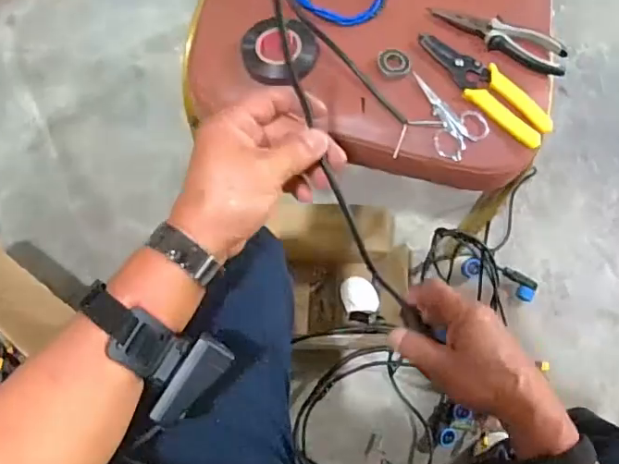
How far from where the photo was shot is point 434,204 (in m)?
1.042

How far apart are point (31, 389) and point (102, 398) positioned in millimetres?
47

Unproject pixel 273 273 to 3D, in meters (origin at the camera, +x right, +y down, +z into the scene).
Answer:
(-0.031, 0.035, 0.482)

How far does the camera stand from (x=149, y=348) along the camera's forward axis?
0.345 m

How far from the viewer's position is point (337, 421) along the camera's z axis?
3.000 feet

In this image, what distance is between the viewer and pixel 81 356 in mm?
328

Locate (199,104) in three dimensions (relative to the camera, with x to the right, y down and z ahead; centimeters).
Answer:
(-10.9, -13.0, 55.8)

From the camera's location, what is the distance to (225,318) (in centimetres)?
43.7

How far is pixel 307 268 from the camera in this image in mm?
966

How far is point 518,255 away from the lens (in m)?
0.976

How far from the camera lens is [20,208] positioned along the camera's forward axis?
39.05 inches

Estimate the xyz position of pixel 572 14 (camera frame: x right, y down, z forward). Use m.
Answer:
(0.573, -0.499, 1.100)

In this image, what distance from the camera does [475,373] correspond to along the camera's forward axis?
40.5 centimetres
